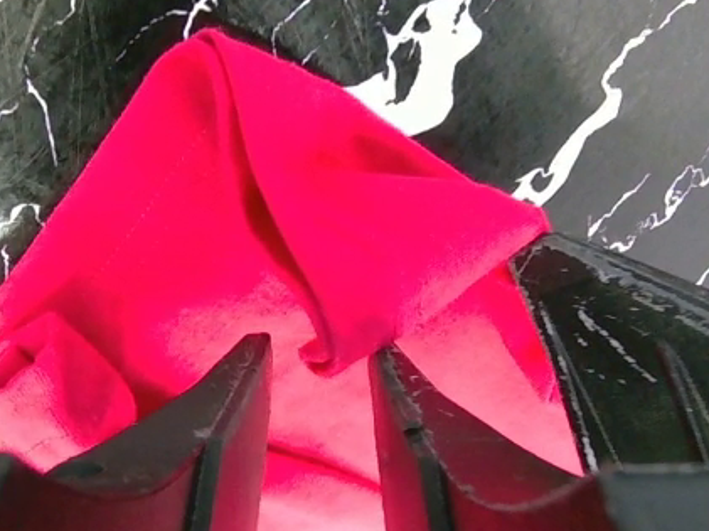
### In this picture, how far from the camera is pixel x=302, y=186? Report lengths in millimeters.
approximately 136mm

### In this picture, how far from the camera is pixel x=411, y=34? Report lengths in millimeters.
approximately 150mm

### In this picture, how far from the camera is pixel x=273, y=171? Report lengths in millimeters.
approximately 134mm

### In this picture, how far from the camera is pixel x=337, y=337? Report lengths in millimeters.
approximately 134mm

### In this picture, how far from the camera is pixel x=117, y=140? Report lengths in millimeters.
approximately 131mm

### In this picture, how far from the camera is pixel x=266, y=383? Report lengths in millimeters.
approximately 139mm

